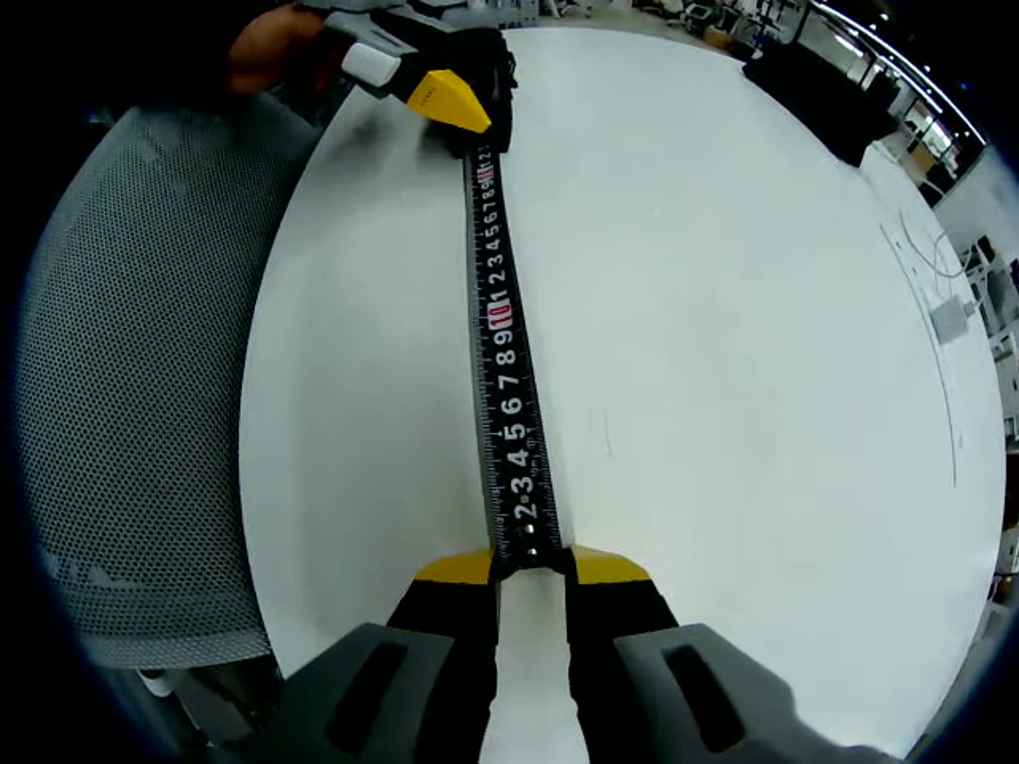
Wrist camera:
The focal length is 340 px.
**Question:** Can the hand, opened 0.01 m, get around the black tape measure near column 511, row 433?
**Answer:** No

